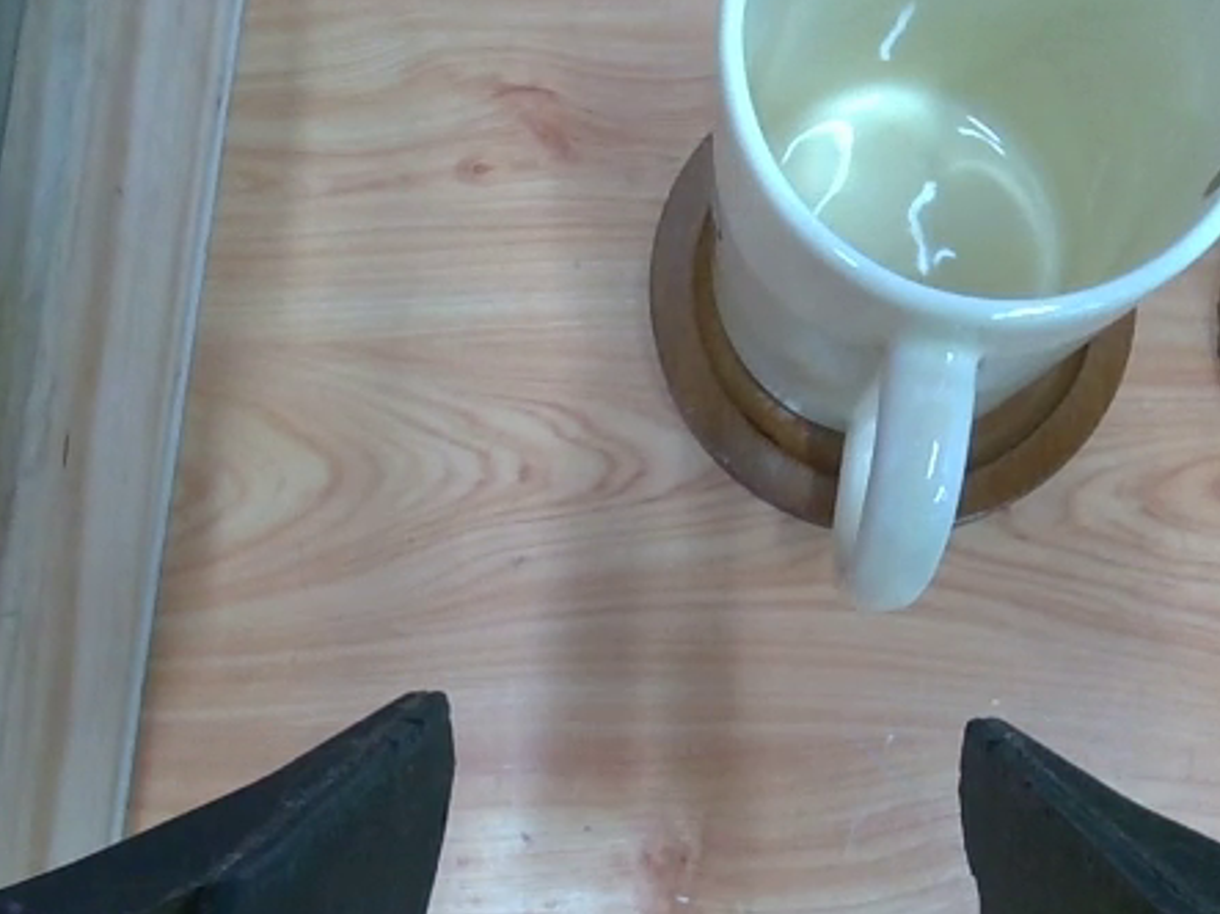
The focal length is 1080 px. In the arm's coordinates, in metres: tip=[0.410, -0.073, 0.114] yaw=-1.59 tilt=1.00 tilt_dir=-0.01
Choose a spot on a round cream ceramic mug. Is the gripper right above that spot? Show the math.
Round cream ceramic mug: at (987, 133)
Where the gripper would land: (711, 733)
Offset right in the image ≈ 0.055 m
Offset up in the image ≈ 0.125 m
Image right, in the arm's axes = (cos(yaw), sin(yaw)) = (cos(-1.59), sin(-1.59)) = (-0.019, -1.000)
Image up, in the arm's axes = (-sin(yaw), cos(yaw)) = (1.000, -0.019)
Move = offset right × image right + offset up × image up = 0.055 × (-0.019, -1.000) + 0.125 × (1.000, -0.019) = (0.124, -0.057) m
Goal = tip + move = (0.410, -0.073) + (0.124, -0.057) = (0.534, -0.130) m
Distance to move = √(0.124² + (-0.057)²) = 0.136 m
Lined up (within 0.02 m)? 0.136 ≥ 0.02, so no
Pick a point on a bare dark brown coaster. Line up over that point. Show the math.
Bare dark brown coaster: at (780, 452)
Where the gripper would land: (711, 733)
Offset right in the image ≈ 0.014 m
Offset up in the image ≈ 0.062 m
Image right, in the arm's axes = (cos(yaw), sin(yaw)) = (cos(-1.59), sin(-1.59)) = (-0.019, -1.000)
Image up, in the arm's axes = (-sin(yaw), cos(yaw)) = (1.000, -0.019)
Move = offset right × image right + offset up × image up = 0.014 × (-0.019, -1.000) + 0.062 × (1.000, -0.019) = (0.062, -0.015) m
Goal = tip + move = (0.410, -0.073) + (0.062, -0.015) = (0.472, -0.088) m
Distance to move = √(0.062² + (-0.015)²) = 0.064 m
Lined up to begin with (within 0.02 m)? 0.064 ≥ 0.02, so no
